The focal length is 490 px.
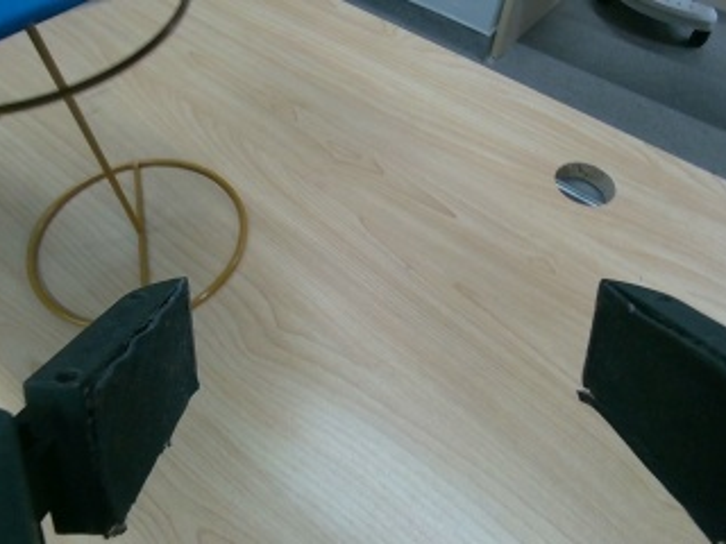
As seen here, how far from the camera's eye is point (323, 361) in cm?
31.5

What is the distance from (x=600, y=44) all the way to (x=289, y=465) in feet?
5.913

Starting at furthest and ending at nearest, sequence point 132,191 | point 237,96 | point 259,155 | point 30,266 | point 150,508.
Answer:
point 237,96
point 259,155
point 132,191
point 30,266
point 150,508

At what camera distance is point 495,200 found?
1.314 feet

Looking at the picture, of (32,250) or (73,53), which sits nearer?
(32,250)

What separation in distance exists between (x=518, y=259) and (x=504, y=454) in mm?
143

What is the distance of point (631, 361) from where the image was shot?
84mm

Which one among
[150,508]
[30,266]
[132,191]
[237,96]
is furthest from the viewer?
[237,96]

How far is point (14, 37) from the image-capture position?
1.642ft

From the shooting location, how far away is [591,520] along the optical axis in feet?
0.892

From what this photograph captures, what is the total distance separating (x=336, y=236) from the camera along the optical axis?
371mm

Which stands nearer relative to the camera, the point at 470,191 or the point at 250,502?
the point at 250,502

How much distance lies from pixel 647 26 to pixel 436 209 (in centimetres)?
179.1

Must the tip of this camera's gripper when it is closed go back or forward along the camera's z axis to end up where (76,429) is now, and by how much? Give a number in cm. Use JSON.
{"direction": "back", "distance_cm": 5.2}

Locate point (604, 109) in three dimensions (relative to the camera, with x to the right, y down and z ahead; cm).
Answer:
(70.0, -47.2, 144.9)

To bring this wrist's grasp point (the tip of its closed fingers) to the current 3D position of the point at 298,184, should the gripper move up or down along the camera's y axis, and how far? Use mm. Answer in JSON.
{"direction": "up", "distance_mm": 77}

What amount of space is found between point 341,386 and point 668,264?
26.2 cm

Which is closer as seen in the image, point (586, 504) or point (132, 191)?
point (586, 504)

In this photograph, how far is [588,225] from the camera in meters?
0.390

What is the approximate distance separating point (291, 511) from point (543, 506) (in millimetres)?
139

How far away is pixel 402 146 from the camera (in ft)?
1.411

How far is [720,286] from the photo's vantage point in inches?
14.36

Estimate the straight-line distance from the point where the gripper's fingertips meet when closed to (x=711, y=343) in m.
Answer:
0.061

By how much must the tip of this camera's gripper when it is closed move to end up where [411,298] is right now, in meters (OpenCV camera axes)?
(0.029, 0.012, 0.232)

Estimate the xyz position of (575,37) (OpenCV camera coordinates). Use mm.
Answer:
(703, -781, 1652)

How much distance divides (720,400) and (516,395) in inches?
10.03

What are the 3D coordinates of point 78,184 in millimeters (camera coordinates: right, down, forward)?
(-229, -70, 387)
